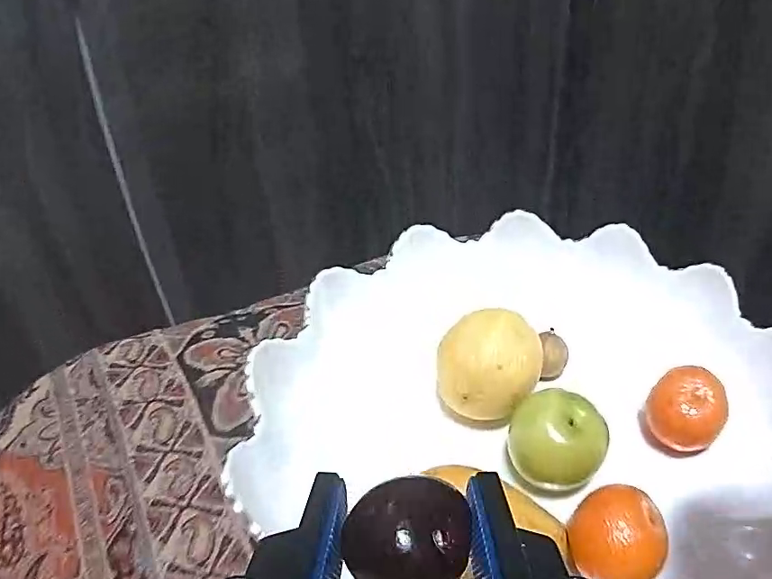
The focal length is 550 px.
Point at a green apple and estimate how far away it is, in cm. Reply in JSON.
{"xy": [558, 439], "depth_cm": 23.7}
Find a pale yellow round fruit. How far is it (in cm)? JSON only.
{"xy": [489, 365], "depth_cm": 26.0}
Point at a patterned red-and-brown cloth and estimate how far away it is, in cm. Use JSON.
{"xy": [52, 502], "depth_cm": 26.2}
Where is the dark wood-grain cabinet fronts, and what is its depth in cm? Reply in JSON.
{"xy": [322, 97], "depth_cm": 41.6}
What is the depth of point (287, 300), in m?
0.387
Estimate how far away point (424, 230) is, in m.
0.314
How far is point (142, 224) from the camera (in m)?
0.401
